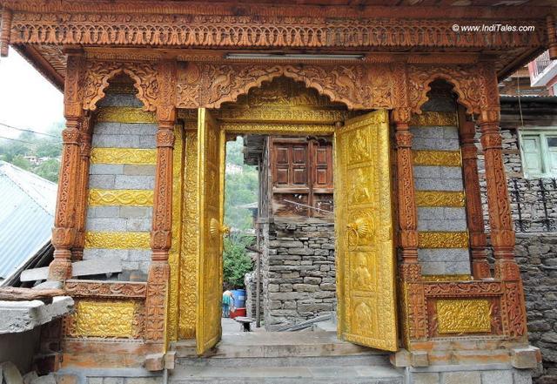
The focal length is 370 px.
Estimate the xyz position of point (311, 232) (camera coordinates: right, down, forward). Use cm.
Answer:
(92, 113, 1033)

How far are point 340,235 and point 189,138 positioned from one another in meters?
2.42

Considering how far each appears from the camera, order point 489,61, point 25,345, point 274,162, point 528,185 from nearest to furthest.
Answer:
point 25,345, point 489,61, point 528,185, point 274,162

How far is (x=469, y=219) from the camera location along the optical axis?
15.9 feet

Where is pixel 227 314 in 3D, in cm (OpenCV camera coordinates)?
(-250, 602, 1798)

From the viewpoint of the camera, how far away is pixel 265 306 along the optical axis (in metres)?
10.8

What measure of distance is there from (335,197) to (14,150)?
32.4 meters

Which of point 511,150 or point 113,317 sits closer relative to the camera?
point 113,317

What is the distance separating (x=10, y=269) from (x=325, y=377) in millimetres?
4575

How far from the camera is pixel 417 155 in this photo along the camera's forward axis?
4.93m

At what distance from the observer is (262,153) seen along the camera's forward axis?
42.3 ft

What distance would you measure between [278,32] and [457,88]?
2.28m

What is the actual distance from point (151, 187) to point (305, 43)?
2571 mm

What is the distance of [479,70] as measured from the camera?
4.54 meters

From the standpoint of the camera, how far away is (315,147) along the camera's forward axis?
36.3 ft

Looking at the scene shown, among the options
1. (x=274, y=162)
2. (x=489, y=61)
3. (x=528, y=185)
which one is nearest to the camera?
(x=489, y=61)

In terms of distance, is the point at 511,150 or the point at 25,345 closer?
the point at 25,345

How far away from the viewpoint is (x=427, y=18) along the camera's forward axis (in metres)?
4.23

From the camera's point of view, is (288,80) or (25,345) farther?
(288,80)

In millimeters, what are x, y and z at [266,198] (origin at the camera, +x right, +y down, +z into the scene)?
(-359, 186, 11203)

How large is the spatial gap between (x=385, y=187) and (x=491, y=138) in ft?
4.76

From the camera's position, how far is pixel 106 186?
4.68 m

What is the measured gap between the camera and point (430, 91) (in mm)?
5086
